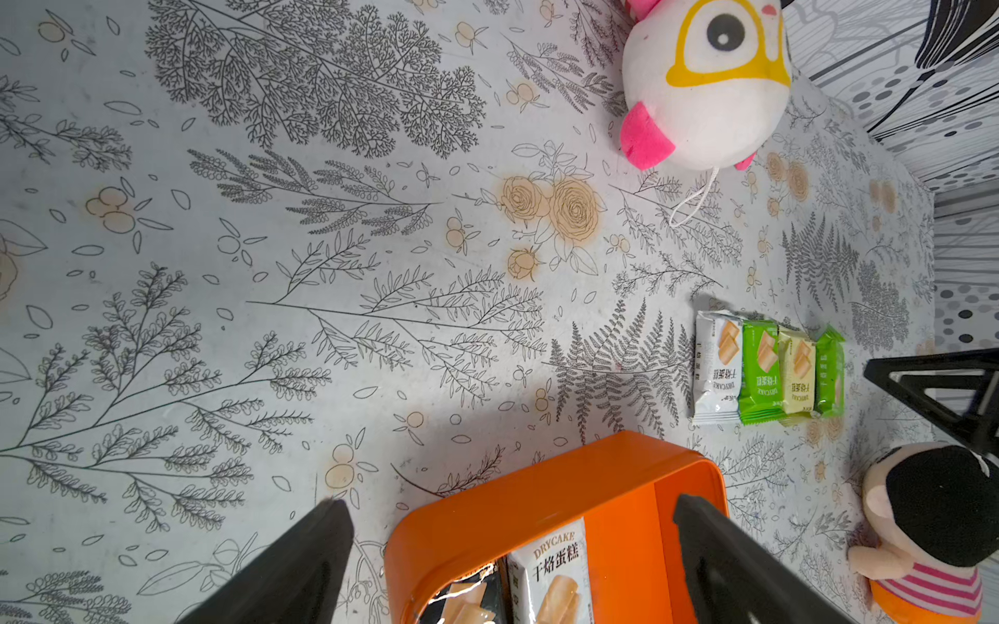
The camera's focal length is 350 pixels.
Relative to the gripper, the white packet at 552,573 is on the right.
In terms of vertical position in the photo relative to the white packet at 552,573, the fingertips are further up.
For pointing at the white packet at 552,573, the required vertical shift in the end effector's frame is down.
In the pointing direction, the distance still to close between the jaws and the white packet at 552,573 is 4 centimeters.
